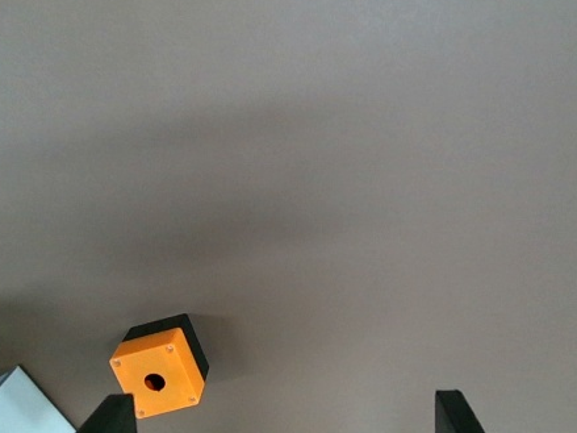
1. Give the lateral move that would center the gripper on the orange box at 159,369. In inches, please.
5.9in left
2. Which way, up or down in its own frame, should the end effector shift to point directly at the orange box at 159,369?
down
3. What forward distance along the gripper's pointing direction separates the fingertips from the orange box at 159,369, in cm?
34.6cm
